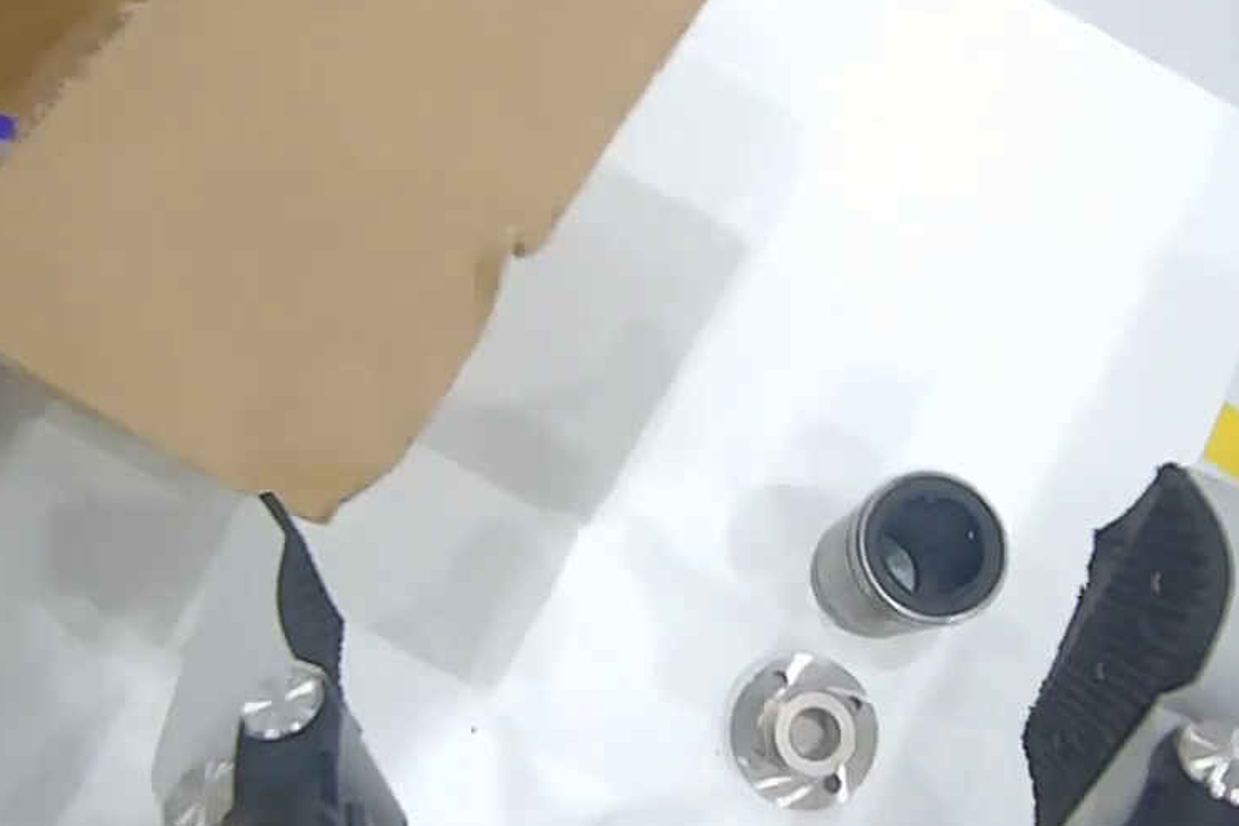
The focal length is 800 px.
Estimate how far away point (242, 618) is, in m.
0.10
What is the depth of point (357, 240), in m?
0.17
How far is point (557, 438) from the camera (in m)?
0.33
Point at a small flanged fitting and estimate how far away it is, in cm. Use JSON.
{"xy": [806, 731], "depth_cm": 30.1}
